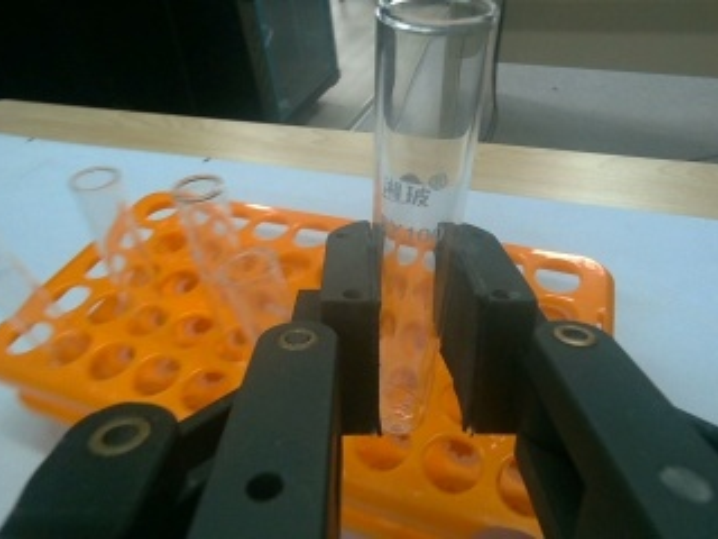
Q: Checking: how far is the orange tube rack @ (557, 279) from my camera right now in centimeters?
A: 21.1cm.
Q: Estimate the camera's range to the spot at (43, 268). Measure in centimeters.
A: 32.1cm.
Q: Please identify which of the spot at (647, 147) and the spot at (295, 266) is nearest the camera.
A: The spot at (295, 266).
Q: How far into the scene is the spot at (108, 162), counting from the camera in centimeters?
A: 41.7cm.
